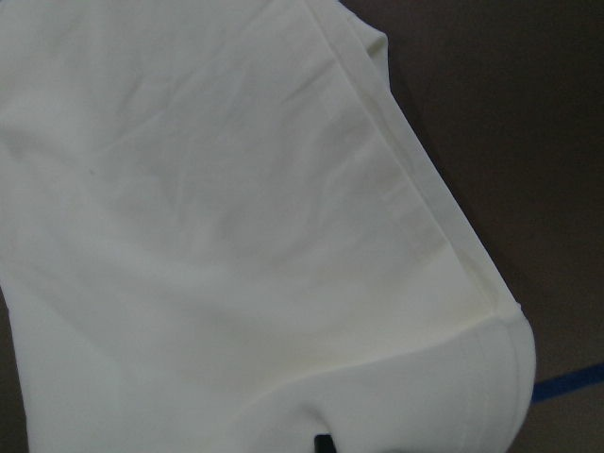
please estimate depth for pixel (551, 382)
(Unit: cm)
23.9
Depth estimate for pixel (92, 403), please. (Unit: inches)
12.8
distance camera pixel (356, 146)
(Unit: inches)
10.0
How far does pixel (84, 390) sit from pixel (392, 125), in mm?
291
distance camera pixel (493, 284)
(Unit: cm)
24.1
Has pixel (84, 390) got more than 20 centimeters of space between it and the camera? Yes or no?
yes
